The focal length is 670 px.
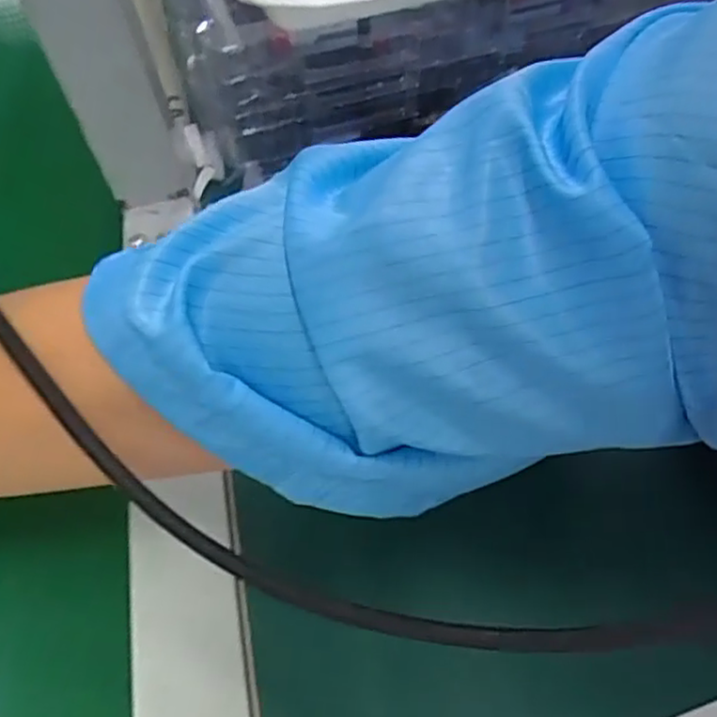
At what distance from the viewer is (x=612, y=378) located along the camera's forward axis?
0.551ft

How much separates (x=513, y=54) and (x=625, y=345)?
0.250 m

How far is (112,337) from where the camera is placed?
194 millimetres

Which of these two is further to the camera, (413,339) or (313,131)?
(313,131)

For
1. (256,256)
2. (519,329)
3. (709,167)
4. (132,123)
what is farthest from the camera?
(132,123)

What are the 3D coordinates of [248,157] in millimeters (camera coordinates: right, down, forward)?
(-61, -114, 370)

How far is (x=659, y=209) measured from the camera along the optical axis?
15.0cm

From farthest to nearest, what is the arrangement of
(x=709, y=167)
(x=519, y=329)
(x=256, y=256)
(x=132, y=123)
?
(x=132, y=123) > (x=256, y=256) > (x=519, y=329) > (x=709, y=167)

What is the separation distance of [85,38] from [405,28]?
152 millimetres

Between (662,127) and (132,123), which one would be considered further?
(132,123)

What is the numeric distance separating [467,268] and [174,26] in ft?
0.978

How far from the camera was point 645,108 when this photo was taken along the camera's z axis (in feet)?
0.504

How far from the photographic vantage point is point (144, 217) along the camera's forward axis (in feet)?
1.280

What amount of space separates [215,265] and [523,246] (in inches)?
3.45

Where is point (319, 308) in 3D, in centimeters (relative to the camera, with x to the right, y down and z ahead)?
(-1.0, -1.4, 18.0)

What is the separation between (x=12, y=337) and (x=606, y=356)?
16.2 centimetres

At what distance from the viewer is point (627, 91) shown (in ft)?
0.522

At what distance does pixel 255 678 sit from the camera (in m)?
0.252

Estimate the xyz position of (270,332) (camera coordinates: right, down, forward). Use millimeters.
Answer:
(-25, -8, 192)

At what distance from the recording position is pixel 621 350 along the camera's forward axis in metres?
0.164

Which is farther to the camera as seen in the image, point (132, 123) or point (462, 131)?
point (132, 123)

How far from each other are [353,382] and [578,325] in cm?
6.1

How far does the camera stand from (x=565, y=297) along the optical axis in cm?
16.8
